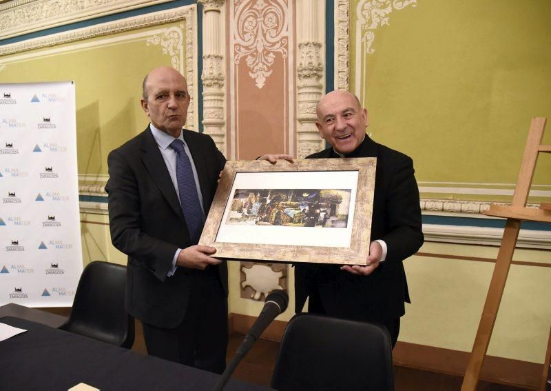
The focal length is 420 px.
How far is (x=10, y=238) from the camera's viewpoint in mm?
3797

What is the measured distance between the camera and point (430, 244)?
2.89 m

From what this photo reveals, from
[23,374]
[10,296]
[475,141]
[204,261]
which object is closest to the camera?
[23,374]

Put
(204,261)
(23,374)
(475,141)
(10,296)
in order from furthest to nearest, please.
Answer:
(10,296)
(475,141)
(204,261)
(23,374)

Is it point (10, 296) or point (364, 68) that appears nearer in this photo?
point (364, 68)

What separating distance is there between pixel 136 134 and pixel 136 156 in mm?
2424

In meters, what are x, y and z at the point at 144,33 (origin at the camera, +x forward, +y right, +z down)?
(3.84, -1.19, -1.47)

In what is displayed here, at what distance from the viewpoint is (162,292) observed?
169 cm

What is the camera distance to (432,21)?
9.02ft

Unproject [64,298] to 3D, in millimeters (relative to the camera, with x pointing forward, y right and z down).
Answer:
(3857, -1923, 941)

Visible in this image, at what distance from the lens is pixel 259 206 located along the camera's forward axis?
5.45 ft

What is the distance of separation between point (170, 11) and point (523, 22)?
8.84 ft

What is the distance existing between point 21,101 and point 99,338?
2587 mm

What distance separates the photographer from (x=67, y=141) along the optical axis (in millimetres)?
3736

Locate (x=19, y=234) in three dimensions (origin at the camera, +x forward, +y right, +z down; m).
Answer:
(3.79, -2.29, 0.35)

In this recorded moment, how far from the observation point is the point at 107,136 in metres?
4.17

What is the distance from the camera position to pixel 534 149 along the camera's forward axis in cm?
191

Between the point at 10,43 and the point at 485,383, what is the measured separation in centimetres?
558

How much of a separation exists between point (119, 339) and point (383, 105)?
219 centimetres

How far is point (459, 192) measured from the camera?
2779 millimetres

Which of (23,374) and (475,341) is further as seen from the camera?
(475,341)

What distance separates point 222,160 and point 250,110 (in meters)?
1.44

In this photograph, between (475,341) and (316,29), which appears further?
(316,29)
